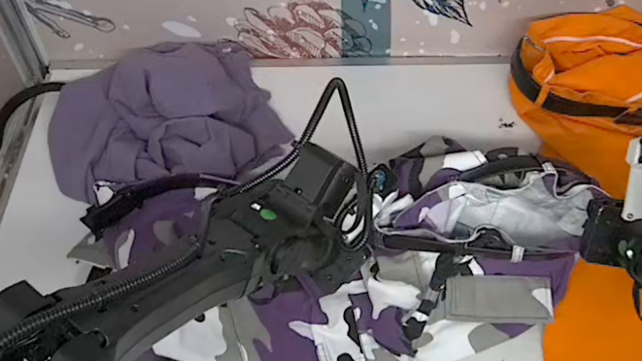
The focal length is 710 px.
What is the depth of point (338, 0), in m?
1.19
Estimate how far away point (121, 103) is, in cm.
109.9
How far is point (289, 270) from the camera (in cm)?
65.6
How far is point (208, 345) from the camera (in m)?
0.86
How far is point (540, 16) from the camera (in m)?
1.17
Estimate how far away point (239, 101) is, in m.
1.11
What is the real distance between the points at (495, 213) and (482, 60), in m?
0.39
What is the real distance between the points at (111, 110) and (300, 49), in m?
0.35
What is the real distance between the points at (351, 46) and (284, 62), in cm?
12.5
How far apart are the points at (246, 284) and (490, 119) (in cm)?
65.8
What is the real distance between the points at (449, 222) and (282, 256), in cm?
33.0
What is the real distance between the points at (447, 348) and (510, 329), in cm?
8.2
